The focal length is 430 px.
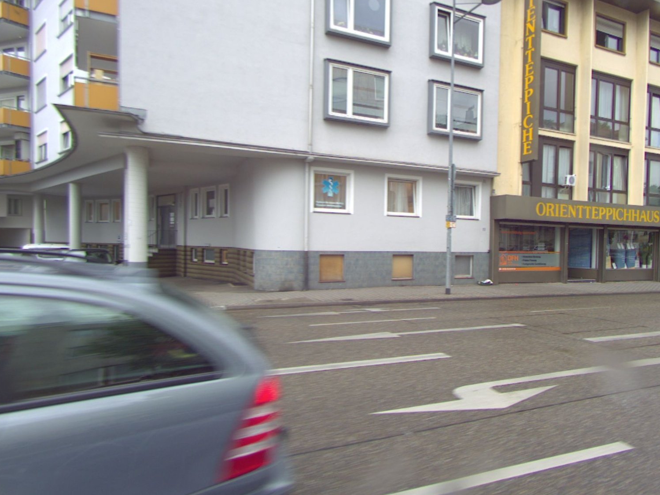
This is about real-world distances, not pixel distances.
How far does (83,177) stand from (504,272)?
19.4 metres

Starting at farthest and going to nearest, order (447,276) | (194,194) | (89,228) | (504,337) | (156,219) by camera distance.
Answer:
1. (89,228)
2. (156,219)
3. (194,194)
4. (447,276)
5. (504,337)

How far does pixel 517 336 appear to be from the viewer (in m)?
7.32

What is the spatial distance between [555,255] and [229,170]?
14541 mm

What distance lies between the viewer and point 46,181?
23.8 m

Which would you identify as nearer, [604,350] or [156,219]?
[604,350]

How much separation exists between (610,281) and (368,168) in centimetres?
1271

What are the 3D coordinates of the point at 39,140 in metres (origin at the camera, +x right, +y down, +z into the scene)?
(-15.92, -5.67, 24.94)

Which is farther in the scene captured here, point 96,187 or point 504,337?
point 96,187

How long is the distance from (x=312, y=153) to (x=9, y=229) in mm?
43304

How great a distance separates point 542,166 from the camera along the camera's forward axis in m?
18.8

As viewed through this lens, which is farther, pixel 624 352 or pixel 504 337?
pixel 504 337

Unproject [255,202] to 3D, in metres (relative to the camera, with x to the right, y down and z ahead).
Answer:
(-2.47, -1.43, 14.60)

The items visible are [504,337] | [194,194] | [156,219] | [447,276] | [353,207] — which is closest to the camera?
[504,337]

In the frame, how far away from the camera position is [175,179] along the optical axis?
2072 centimetres

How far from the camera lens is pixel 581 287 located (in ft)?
54.7

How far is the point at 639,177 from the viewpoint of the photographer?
20.1 metres

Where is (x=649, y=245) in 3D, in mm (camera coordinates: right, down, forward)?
(16253, -86, 21108)

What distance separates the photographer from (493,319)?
29.7ft

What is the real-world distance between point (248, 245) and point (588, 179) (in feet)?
52.2

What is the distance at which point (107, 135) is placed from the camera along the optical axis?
11.9 meters

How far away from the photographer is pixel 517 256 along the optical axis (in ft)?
59.0

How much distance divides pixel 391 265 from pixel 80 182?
55.7 ft
